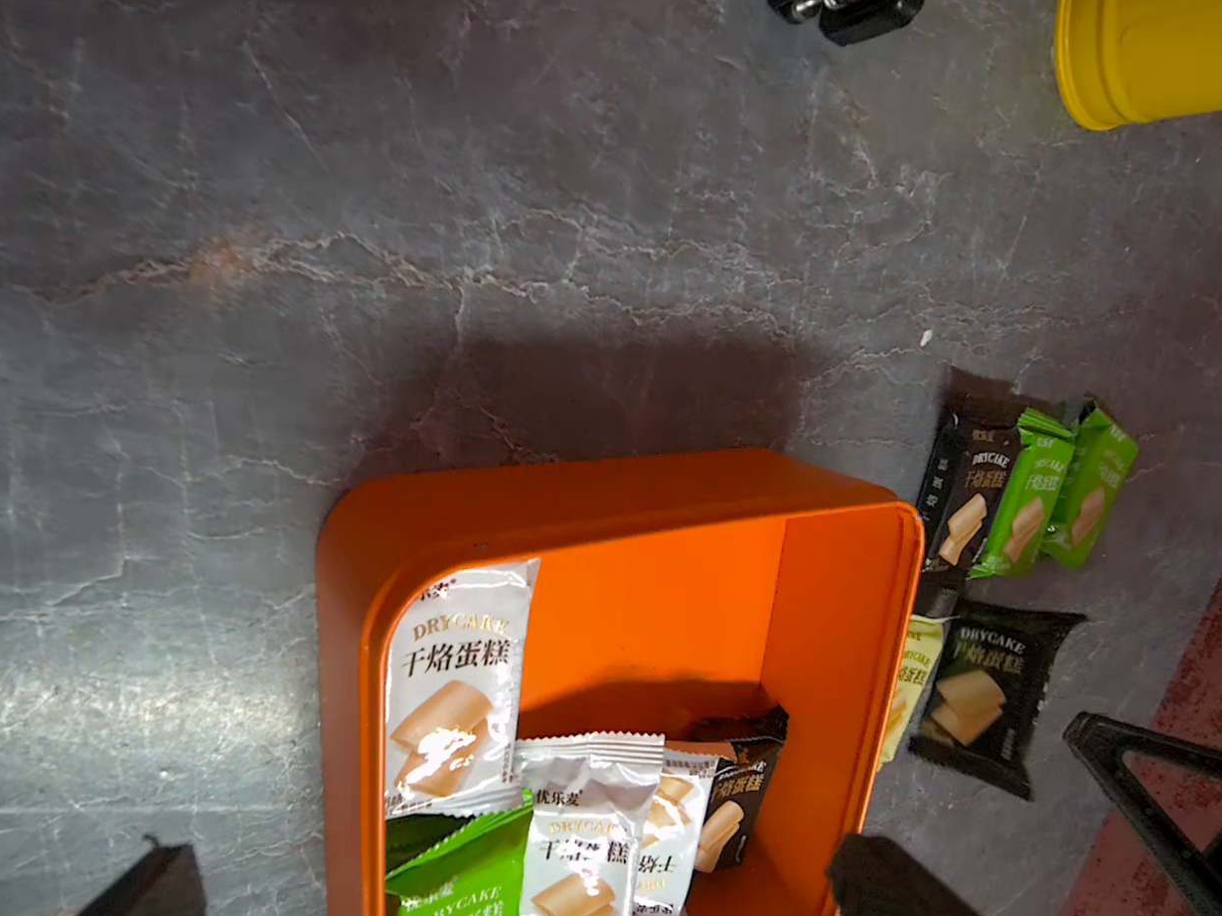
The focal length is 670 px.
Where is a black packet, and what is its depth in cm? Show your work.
Pixel: (1000, 642)
Opposite edges: (968, 774), (1017, 609)
Apparent size = sqrt((1017 - 968)^2 + (774 - 609)^2) = 172 px
Actual size: about 8.1 cm
Distance = focal length * actual size / apparent size = 670 * 8.1 / 172 = 31.6 cm
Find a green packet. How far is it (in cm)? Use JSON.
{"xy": [1107, 447], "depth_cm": 34.6}
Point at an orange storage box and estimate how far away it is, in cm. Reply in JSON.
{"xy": [729, 571], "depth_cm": 26.4}
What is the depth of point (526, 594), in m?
0.183
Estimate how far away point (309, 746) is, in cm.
20.4
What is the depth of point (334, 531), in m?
0.178
